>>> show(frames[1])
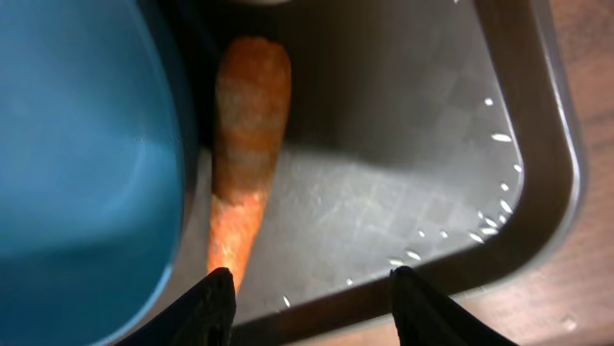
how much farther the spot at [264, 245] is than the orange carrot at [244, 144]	4 cm
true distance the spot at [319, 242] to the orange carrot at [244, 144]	6 cm
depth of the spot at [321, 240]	15 cm
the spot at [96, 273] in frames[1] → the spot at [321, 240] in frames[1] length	12 cm
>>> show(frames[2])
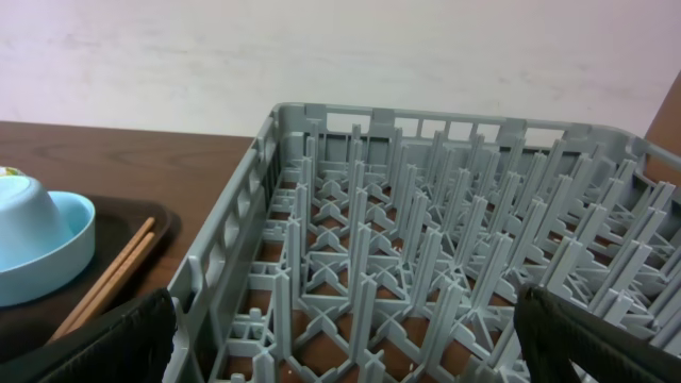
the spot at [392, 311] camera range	29 cm
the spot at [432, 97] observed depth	57 cm
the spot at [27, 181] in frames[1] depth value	16 cm
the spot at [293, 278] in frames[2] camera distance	29 cm
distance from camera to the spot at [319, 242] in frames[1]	15 cm
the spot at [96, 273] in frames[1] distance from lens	16 cm
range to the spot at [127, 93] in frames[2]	57 cm
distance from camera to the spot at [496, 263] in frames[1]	14 cm
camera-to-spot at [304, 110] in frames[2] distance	47 cm
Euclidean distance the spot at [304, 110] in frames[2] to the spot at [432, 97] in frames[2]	23 cm
